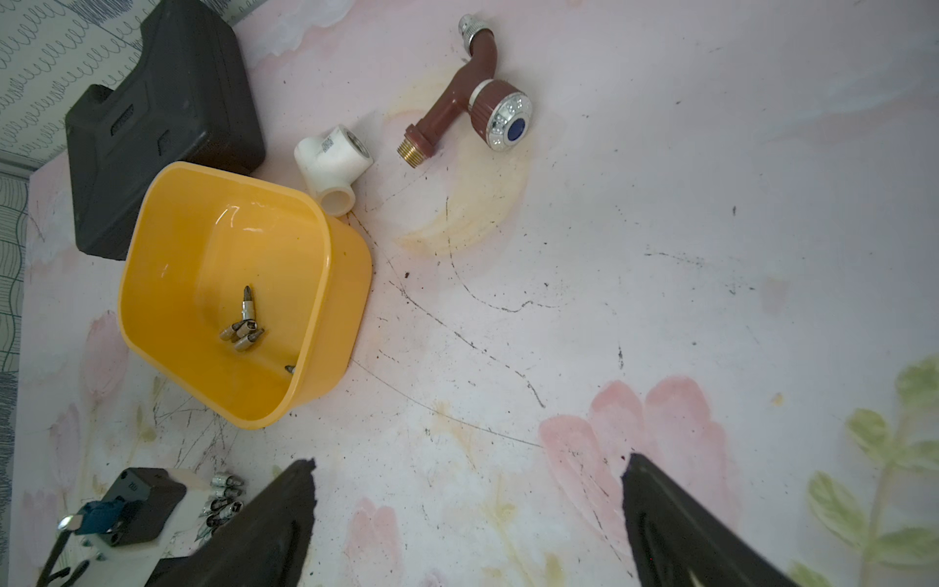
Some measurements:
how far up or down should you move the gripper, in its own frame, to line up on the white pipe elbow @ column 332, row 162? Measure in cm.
5.2 centimetres up

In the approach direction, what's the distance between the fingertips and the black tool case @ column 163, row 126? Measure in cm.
27.9 centimetres

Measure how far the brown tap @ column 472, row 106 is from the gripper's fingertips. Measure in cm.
21.4 centimetres

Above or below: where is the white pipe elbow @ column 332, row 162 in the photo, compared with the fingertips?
above

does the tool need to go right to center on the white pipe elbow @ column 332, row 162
no

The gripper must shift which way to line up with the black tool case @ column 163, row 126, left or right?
left

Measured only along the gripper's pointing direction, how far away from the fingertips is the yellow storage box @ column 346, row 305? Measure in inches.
6.0 inches

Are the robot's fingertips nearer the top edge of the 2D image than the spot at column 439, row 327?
no

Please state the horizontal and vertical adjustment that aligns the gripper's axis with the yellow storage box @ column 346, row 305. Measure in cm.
9.1 centimetres left, 3.4 centimetres down

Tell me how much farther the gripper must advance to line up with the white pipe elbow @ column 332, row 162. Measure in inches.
8.7 inches

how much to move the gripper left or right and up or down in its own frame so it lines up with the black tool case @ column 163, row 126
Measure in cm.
29.2 centimetres left, 7.5 centimetres up

